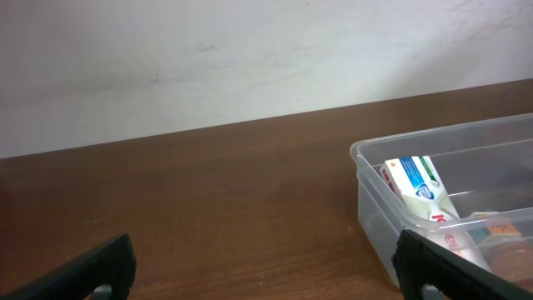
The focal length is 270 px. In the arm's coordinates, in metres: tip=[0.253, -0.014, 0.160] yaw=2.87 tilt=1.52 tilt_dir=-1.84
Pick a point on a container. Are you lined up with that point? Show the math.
Container: pixel (480, 151)
Going straight down, the gripper lands: below the picture
Gap right in the picture ~ 0.242 m
Gap up in the picture ~ 0.210 m
Picture right, in the arm's axes = (cos(yaw), sin(yaw)) = (cos(2.87), sin(2.87)) = (-0.963, 0.268)
Picture up, in the arm's axes = (-sin(yaw), cos(yaw)) = (-0.268, -0.963)
Move = gap right * picture right + gap up * picture up = 0.242 * (-0.963, 0.268) + 0.210 * (-0.268, -0.963) = (-0.289, -0.137) m
Target = tip + move = (0.253, -0.014) + (-0.289, -0.137) = (-0.036, -0.151) m
Distance to move = sqrt((-0.289)**2 + (-0.137)**2) = 0.320 m
Lined up (within 0.02 m)? 0.320 >= 0.02, so no
